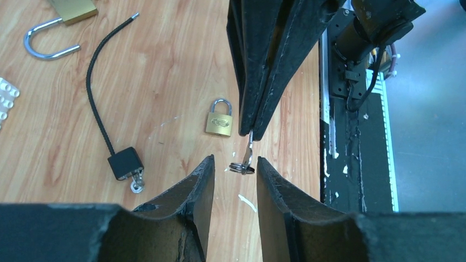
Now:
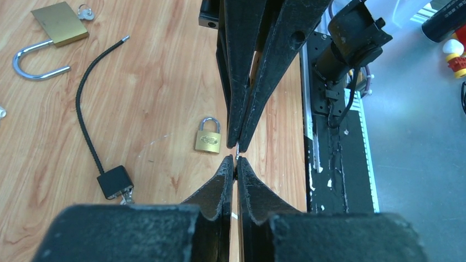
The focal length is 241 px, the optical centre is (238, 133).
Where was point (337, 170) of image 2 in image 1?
[354, 157]
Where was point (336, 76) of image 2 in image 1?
[357, 55]
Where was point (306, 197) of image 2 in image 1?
[320, 183]
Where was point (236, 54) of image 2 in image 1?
moved
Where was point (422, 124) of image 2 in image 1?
[451, 109]
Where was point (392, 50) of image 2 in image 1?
[424, 25]
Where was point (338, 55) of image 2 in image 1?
[362, 32]
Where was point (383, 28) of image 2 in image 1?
[415, 0]
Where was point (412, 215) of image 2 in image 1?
[433, 205]
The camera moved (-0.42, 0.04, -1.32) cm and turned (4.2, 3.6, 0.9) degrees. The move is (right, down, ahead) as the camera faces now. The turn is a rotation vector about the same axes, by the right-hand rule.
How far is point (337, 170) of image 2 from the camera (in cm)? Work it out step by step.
In image 1: (354, 157)
Lens distortion: small
With the camera's turn undone = (354, 157) rotated by (-4.2, -3.6, -0.9) degrees = (337, 172)
Parallax in y = 172 - 170 = 2 px, too small to triangulate
Depth by eye ≈ 41.0 cm
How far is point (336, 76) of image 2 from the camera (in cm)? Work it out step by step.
In image 1: (357, 55)
Lens distortion: small
With the camera's turn undone = (357, 55) rotated by (-4.2, -3.6, -0.9) degrees = (335, 74)
Parallax in y = 74 - 76 = -2 px, too small to triangulate
Depth by eye ≈ 45.3 cm
